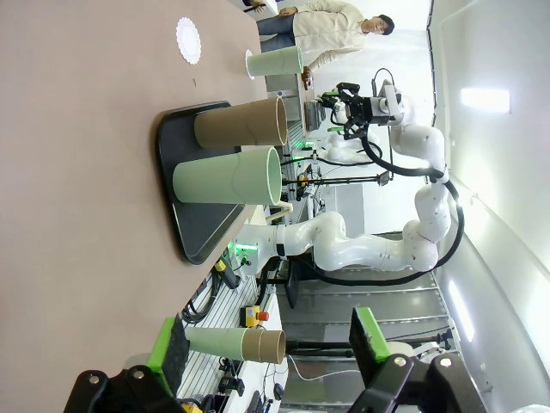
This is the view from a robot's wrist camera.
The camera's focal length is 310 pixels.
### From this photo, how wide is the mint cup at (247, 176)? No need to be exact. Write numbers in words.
Seven centimetres

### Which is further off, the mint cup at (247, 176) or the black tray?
The black tray

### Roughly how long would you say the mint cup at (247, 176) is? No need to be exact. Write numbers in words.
Seventeen centimetres

